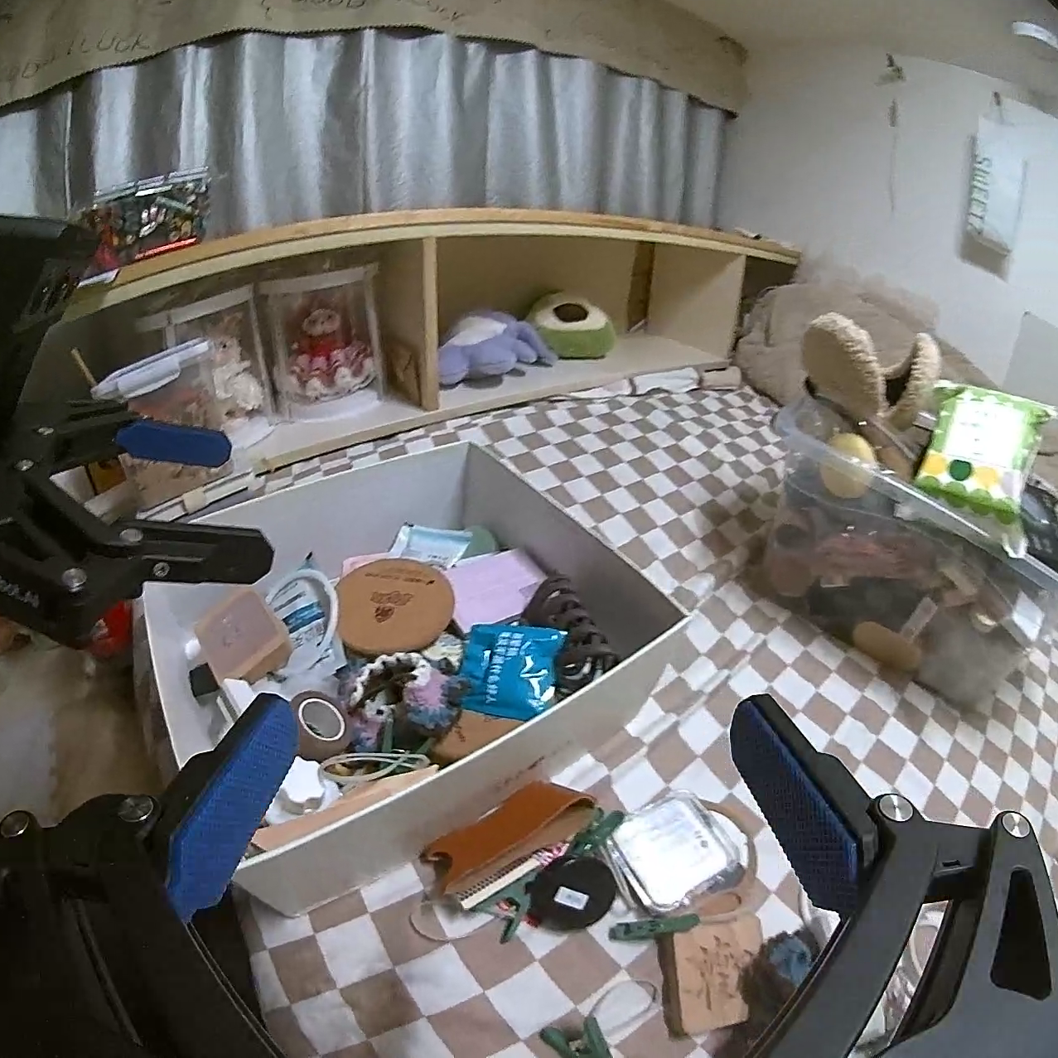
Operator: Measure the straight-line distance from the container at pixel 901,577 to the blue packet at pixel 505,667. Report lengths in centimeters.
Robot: ~38.2 centimeters
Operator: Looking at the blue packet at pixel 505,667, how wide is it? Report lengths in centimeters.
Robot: ~6.2 centimeters
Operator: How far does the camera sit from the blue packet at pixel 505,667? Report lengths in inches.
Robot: ~12.6 inches
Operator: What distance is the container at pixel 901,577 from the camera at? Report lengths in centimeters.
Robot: ~38.6 centimeters
